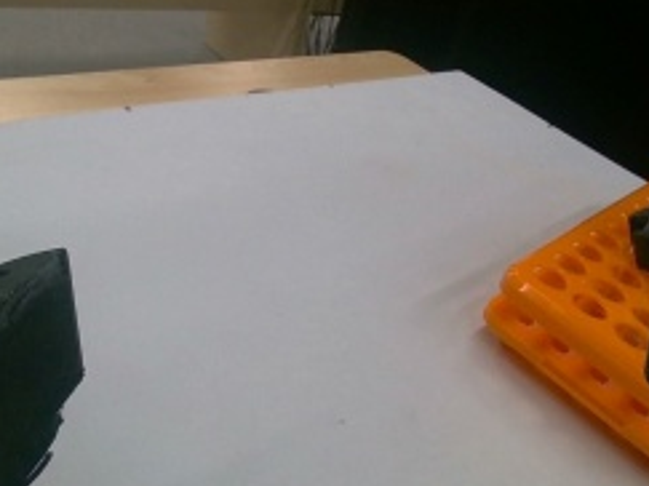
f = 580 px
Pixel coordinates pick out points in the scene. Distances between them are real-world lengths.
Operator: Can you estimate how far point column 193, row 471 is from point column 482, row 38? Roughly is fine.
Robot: The distance is about 53 inches.
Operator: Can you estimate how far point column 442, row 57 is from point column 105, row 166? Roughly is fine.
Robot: The distance is about 50 inches.
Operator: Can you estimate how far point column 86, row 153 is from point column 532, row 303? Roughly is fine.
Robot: The distance is about 11 inches.
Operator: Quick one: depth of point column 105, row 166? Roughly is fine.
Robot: It's 14 inches away.
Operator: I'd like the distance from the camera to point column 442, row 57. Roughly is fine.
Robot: 58 inches or so.
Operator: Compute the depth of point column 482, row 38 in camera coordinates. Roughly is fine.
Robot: I'd estimate 54 inches.
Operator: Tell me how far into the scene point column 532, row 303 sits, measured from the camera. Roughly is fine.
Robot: Point column 532, row 303 sits about 11 inches away.
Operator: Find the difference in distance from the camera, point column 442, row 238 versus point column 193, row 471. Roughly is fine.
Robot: 7 inches, approximately.
